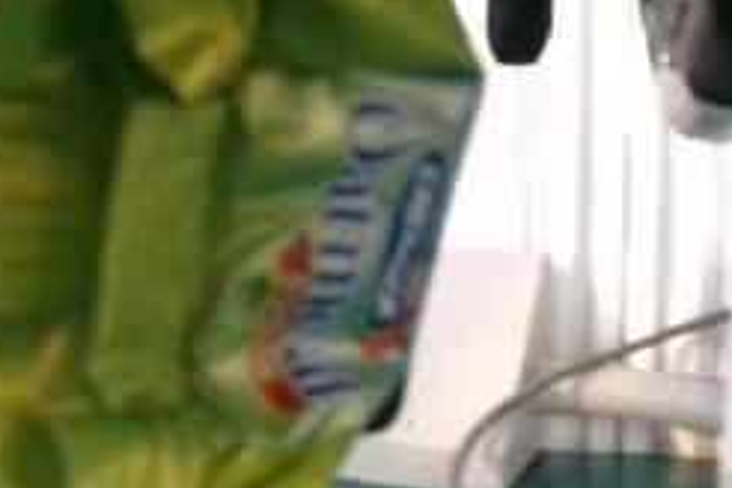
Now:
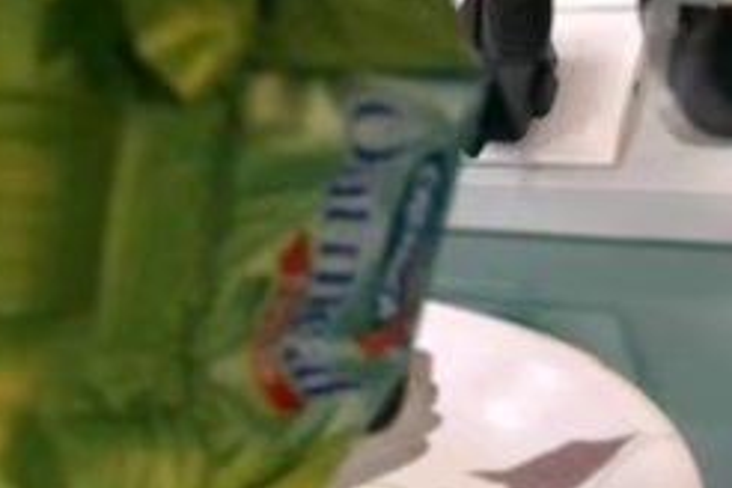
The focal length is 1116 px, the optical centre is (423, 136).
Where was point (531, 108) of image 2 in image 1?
hidden
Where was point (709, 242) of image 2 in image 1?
out of view
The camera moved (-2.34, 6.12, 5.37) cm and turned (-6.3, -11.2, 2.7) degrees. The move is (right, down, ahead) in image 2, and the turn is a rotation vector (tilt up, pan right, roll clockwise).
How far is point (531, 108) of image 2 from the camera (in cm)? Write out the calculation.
Same point in image 1: hidden, so can't triangulate
Depth by eye ≈ 50.1 cm
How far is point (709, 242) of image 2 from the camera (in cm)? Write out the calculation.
Same point in image 1: out of view, so can't triangulate
Depth by eye ≈ 45.3 cm
